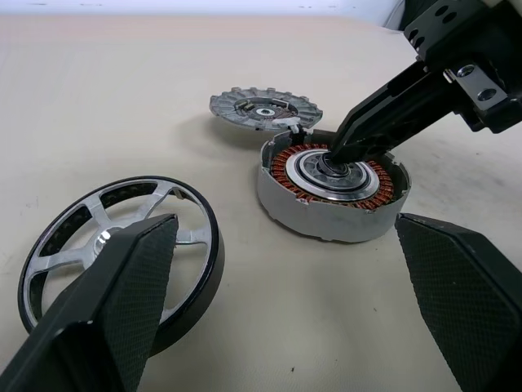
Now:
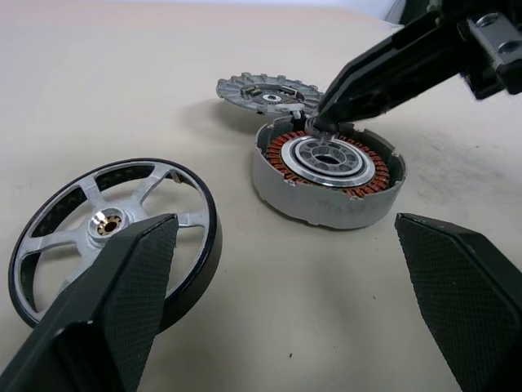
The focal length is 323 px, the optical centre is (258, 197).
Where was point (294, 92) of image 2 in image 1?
[286, 105]
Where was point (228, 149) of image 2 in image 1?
[228, 165]
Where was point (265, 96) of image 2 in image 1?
[259, 111]
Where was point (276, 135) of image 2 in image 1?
[277, 151]
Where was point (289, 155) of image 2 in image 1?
[295, 172]
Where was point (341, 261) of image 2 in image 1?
[356, 276]
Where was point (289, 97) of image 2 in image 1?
[282, 110]
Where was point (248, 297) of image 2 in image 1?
[272, 322]
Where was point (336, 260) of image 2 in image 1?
[352, 276]
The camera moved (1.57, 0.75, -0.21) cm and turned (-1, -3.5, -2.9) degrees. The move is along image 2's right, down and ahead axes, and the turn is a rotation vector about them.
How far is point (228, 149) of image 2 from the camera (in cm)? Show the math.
Match in image 1: (228, 165)
Lens distortion: small
Without the rotation = (228, 165) rotated by (1, 3.5, 2.9) degrees = (250, 158)
Shift in x = 250 − 228 = 22 px
Pixels from centre = 250 − 258 = -8 px
Depth = (focal length × move right − pixels from centre × move ahead) ÷ shift = (323 × 1.57 − (-8) × (-0.21)) ÷ 22 = (507.11 − 1.68) ÷ 22 = 505.43 ÷ 22 = 23.0 cm
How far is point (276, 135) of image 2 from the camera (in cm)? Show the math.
Match in image 1: (277, 151)
Lens distortion: small
Without the rotation = (277, 151) rotated by (1, 3.5, 2.9) degrees = (299, 146)
Shift in x = 299 − 276 = 23 px
Pixels from centre = 299 − 258 = 41 px
Depth = (focal length × move right − pixels from centre × move ahead) ÷ shift = (323 × 1.57 − 41 × (-0.21)) ÷ 23 = (507.11 − (-8.61)) ÷ 23 = 515.72 ÷ 23 = 22.4 cm
